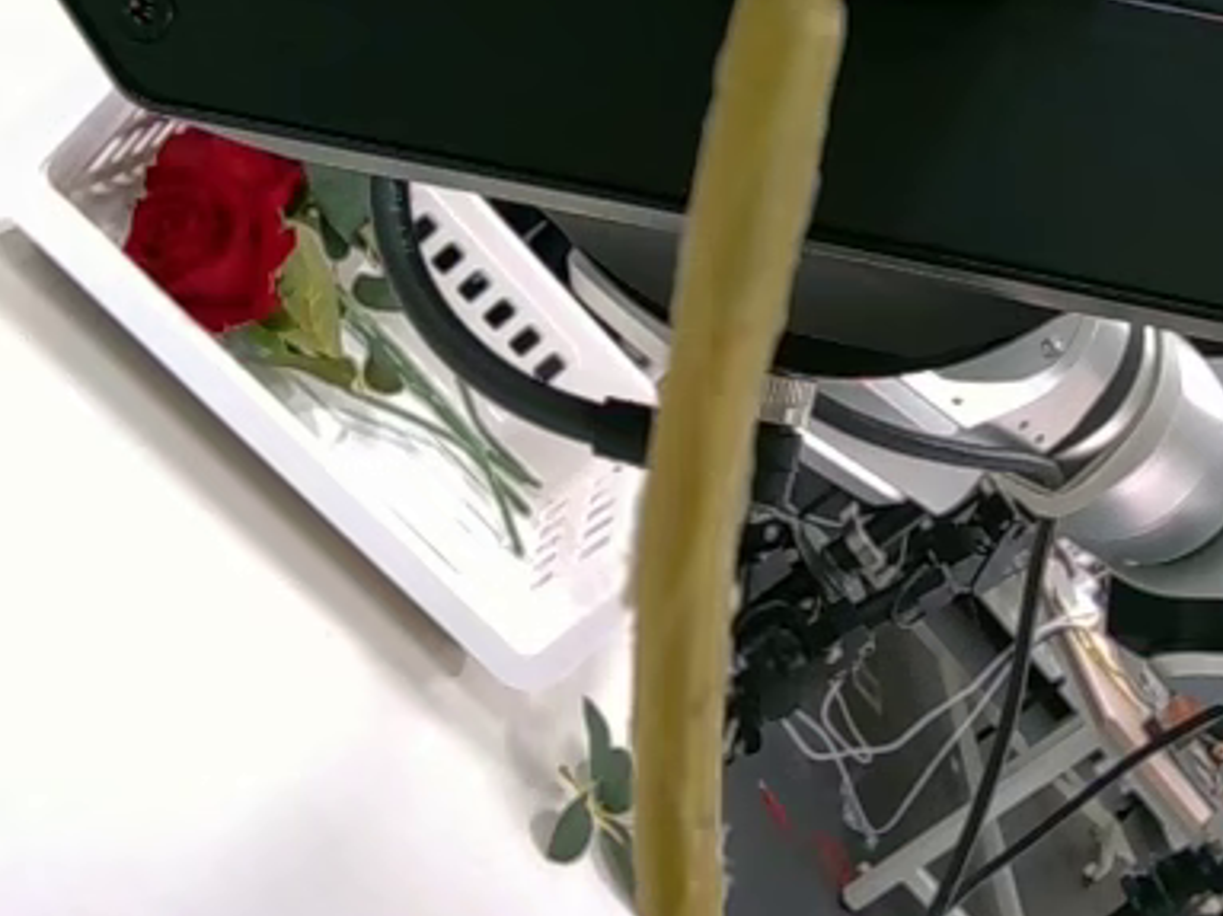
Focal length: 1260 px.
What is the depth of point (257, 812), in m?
0.469
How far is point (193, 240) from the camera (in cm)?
59.4
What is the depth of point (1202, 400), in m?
0.372
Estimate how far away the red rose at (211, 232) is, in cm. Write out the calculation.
Actual span: about 7.6 cm
Edges: (135, 209), (284, 255)
Span in the image = sqrt((284 - 135)^2 + (255 - 209)^2) = 156 px
Depth = focal length * actual span / span in the image = 1260 * 7.6 / 156 = 61.4 cm
